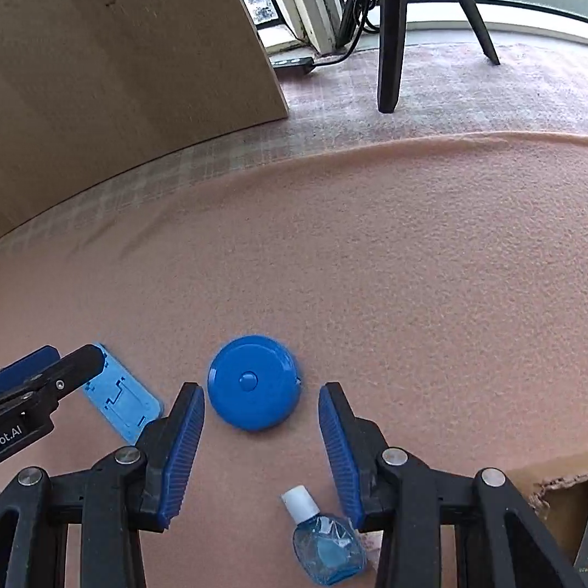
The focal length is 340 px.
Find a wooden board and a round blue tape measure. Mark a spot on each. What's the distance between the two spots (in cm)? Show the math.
Wooden board: pixel (25, 63), depth ≈ 18.0 cm
Round blue tape measure: pixel (253, 383), depth ≈ 16.9 cm
Gap in the image plane ≈ 31.4 cm
Depth gap = 18.0 - 16.9 = 1.1 cm
Straight-line distance = √(gap in the image plane² + depth gap²) = √(31.4² + 1.1²) = 31.4 cm
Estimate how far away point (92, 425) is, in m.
0.214
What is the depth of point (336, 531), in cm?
13.0
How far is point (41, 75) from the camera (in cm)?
19.4
